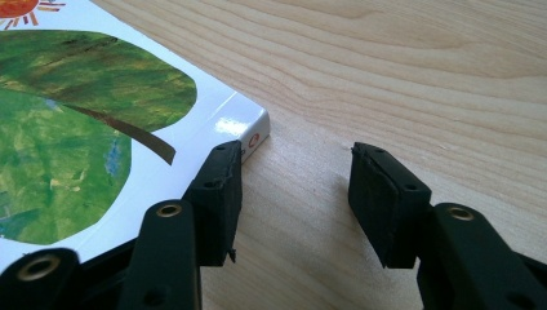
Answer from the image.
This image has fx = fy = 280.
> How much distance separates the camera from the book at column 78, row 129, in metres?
0.099 m
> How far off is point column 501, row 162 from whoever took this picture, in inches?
4.5 in
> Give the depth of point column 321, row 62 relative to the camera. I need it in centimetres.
14.0 cm
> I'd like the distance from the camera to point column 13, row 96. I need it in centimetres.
10.6 cm
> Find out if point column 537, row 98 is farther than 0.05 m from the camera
yes
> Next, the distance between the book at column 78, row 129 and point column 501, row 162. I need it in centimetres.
16.5 cm
